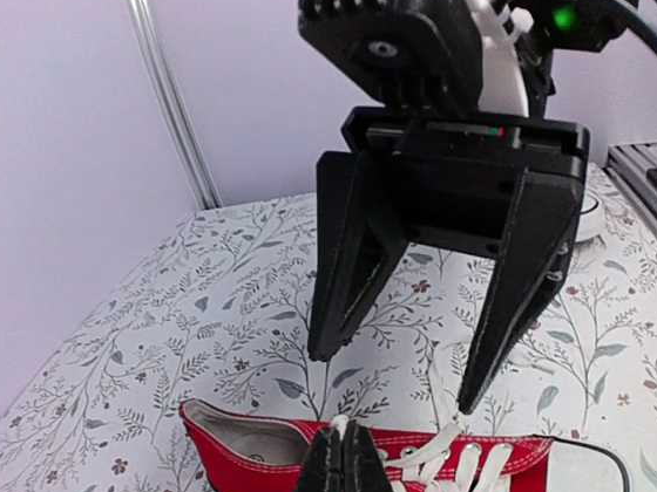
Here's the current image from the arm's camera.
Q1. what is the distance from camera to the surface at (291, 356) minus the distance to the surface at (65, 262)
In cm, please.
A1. -13.5 cm

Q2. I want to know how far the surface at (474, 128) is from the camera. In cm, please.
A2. 13.5 cm

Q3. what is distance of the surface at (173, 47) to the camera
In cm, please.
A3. 62.7 cm

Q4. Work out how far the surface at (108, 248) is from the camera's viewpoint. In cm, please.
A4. 54.7 cm

